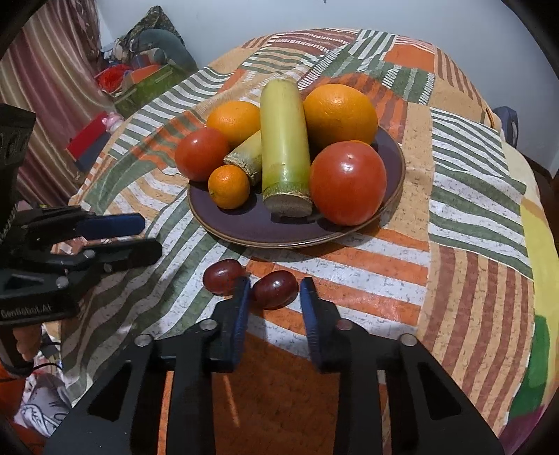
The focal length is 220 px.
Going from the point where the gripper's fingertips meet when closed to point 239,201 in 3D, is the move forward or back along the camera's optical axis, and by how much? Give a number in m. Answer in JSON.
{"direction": "forward", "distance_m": 0.027}

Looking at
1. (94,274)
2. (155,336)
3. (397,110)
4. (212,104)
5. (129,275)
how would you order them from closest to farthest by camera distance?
(94,274)
(155,336)
(129,275)
(397,110)
(212,104)

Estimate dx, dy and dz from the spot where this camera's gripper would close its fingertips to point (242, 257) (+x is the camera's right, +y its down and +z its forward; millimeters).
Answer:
(-22, -19, 20)

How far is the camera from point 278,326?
0.114m

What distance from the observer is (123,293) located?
0.454ft

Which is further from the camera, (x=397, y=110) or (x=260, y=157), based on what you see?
(x=397, y=110)

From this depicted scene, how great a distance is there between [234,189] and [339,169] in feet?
0.256

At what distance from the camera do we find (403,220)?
0.457ft

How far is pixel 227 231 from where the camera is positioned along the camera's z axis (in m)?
0.145

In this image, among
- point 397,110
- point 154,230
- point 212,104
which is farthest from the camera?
point 212,104

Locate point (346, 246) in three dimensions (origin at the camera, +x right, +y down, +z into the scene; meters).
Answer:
(0.046, 0.009, 0.129)

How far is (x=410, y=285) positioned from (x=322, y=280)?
5.4 centimetres

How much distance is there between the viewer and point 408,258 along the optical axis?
0.114m

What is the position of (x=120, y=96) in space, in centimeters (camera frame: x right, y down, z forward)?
(-108.6, -96.1, 101.0)

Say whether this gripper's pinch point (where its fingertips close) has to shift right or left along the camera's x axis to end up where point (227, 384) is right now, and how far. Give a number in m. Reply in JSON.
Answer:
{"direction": "left", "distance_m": 0.026}

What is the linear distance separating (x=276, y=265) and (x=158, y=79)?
5.235 feet

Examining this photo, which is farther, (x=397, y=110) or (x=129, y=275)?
(x=397, y=110)

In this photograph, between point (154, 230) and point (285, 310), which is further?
point (154, 230)

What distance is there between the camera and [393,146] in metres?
0.156

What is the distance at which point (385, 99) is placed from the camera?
236mm

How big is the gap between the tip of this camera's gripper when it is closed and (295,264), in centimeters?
2.1

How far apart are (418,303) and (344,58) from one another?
44.9 centimetres

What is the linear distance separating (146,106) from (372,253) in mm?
451

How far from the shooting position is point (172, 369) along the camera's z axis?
0.062 metres

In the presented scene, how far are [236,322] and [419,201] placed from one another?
0.519 ft

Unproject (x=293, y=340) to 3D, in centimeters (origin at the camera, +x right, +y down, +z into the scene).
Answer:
(1.1, 5.9, 10.7)

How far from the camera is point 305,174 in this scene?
12.8 cm
